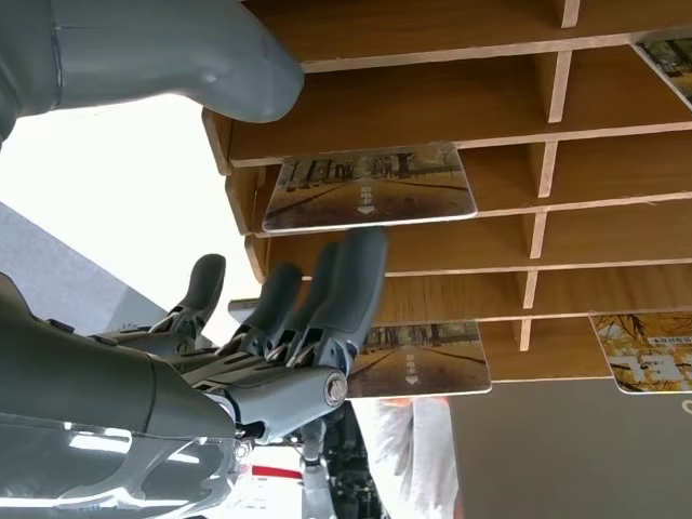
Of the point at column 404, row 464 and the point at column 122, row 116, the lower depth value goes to the point at column 122, row 116.
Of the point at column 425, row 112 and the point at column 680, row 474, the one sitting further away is the point at column 680, row 474.
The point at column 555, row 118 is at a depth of 13.8 centimetres.
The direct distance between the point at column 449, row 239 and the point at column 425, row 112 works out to 5.1 centimetres.
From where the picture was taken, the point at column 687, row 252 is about 16.8 centimetres away.
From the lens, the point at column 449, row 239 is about 17.9 centimetres away.
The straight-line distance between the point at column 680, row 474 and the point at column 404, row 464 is 59.7 centimetres.
